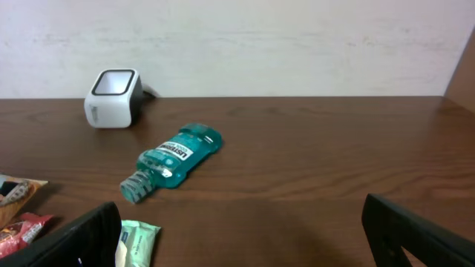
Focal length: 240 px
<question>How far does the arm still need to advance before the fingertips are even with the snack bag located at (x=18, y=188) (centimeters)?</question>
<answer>15.8</answer>
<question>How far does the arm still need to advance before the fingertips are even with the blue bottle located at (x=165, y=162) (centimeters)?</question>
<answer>21.4</answer>
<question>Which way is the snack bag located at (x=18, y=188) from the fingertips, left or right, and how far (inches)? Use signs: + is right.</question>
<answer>-10.3</answer>
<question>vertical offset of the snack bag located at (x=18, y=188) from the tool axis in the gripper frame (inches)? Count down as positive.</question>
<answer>4.3</answer>
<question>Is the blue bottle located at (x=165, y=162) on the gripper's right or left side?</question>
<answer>left</answer>
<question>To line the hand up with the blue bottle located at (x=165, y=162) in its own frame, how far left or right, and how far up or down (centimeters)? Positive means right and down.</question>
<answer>(-9.8, 10.6)</answer>
